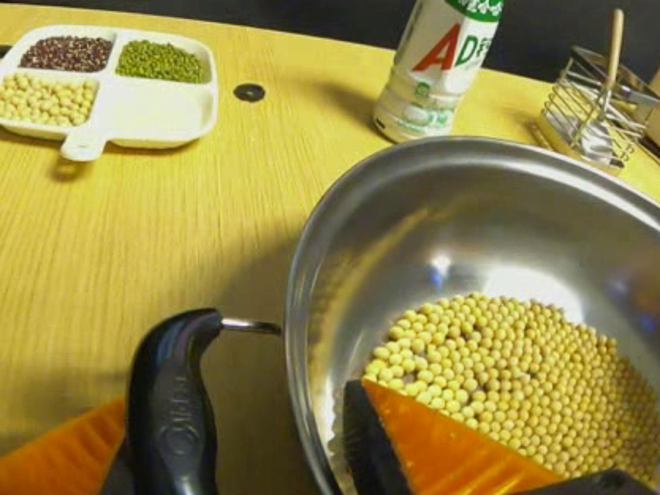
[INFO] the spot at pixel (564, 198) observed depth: 266 millimetres.
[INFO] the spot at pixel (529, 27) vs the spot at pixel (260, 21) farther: The spot at pixel (529, 27).
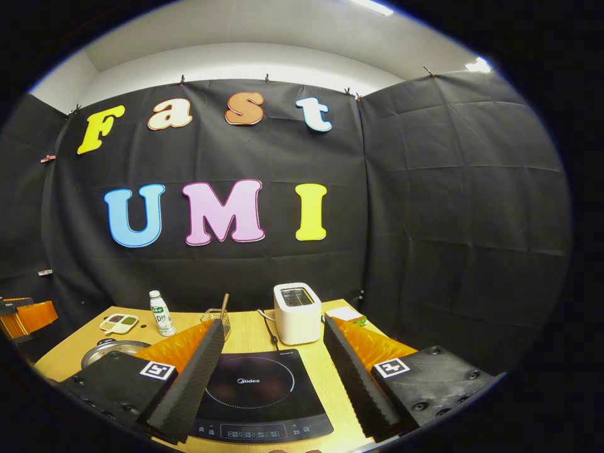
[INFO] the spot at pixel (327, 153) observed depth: 1040 millimetres.
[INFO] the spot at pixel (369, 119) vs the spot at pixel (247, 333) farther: The spot at pixel (369, 119).
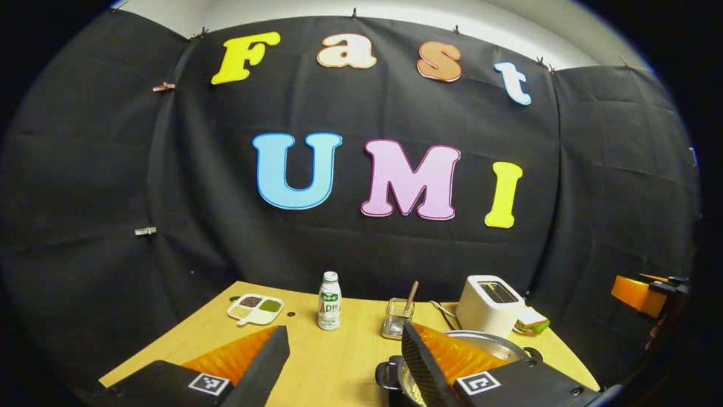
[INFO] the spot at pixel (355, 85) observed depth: 805 millimetres.
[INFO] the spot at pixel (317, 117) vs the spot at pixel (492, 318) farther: The spot at pixel (317, 117).
